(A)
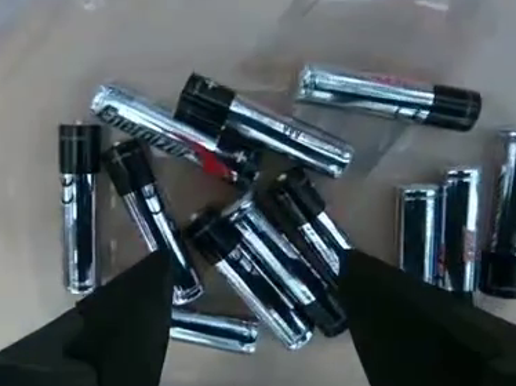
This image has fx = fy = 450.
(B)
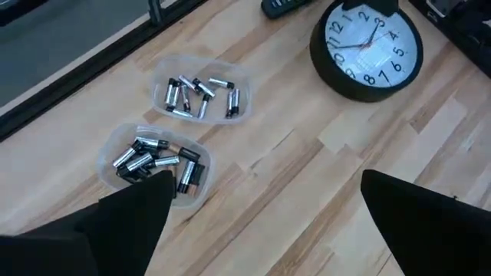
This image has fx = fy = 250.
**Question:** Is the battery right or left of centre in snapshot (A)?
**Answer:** Right.

